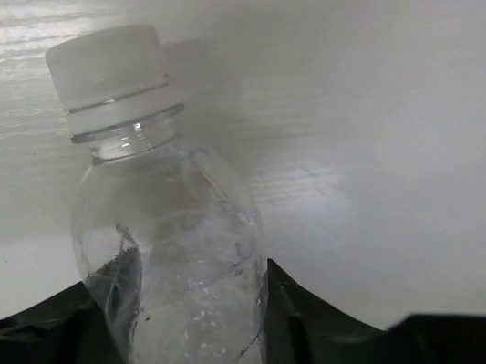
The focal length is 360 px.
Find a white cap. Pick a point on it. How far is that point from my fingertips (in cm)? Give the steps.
Where the fingertips would meet: pixel (198, 262), depth ≈ 14.9 cm
White cap: pixel (108, 73), depth ≈ 13.5 cm
Ahead = object depth − fingertip depth = 13.5 − 14.9 = -1.4 cm
Right of the fingertips ≈ -3.4 cm
Down from the fingertips ≈ -7.3 cm
Distance = √(ahead² + right² + down²) = √((-1.4)² + (-3.4)² + (-7.3)²) = 8.2 cm
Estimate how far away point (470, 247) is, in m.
0.23
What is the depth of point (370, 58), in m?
0.17
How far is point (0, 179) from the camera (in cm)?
15.5
